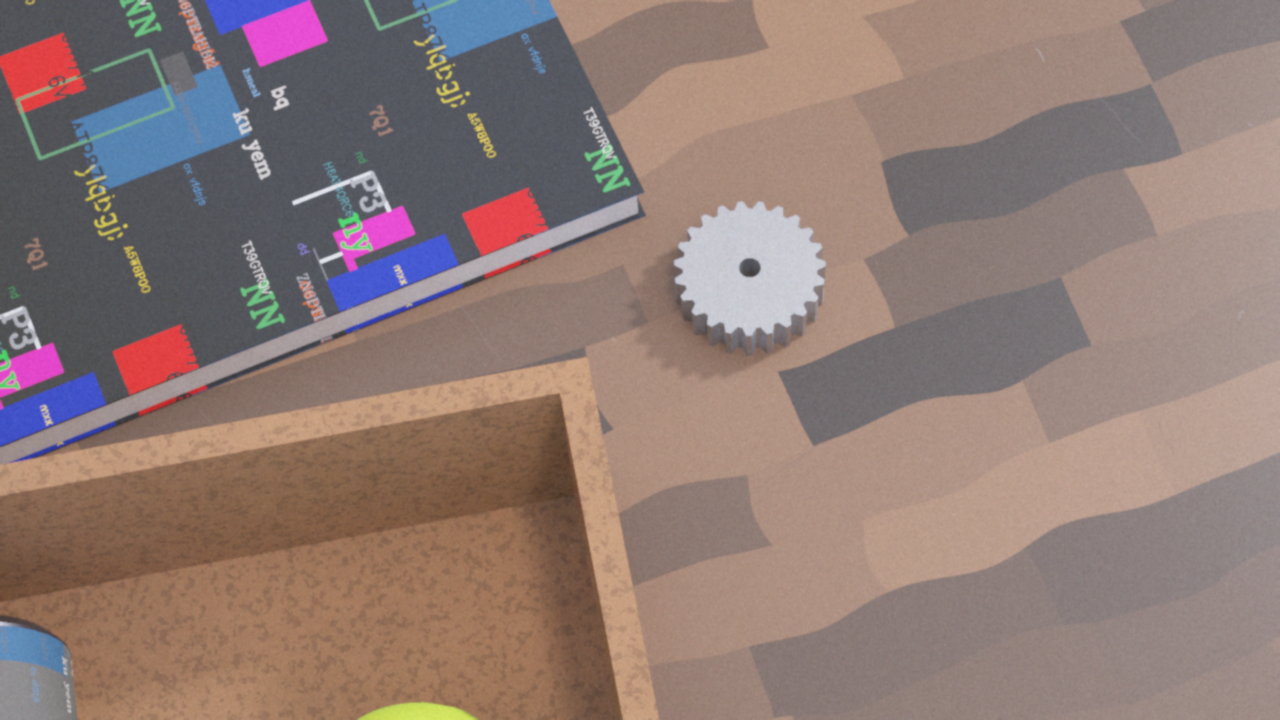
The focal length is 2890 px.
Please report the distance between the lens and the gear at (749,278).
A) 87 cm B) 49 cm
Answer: A
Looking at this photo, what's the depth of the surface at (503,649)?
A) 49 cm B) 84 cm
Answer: B
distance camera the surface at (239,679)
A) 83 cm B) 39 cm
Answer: A
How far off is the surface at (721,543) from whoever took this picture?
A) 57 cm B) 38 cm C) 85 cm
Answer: C
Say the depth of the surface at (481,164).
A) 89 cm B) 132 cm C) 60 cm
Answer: A
